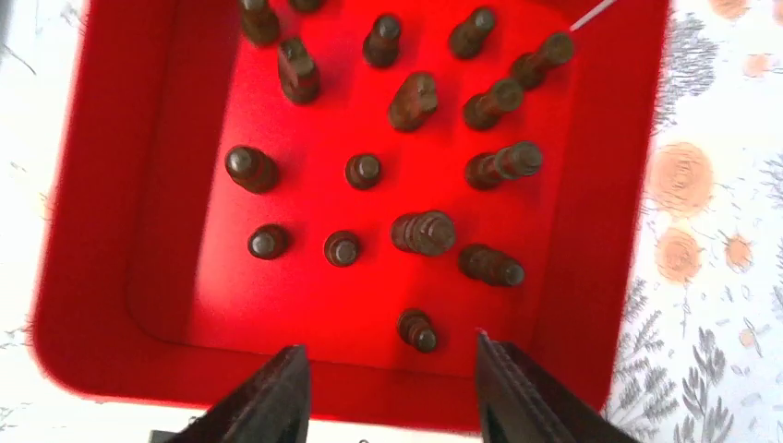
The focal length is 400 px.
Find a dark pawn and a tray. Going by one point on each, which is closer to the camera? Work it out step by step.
Dark pawn: pixel (251, 168), depth ≈ 13.4 cm
Tray: pixel (167, 313), depth ≈ 16.3 cm
Comparison: 13.4 < 16.3
Closer: dark pawn
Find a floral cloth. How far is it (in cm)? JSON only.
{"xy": [697, 388], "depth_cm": 21.3}
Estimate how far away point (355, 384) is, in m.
0.154
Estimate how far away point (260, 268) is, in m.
0.170
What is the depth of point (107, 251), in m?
0.141
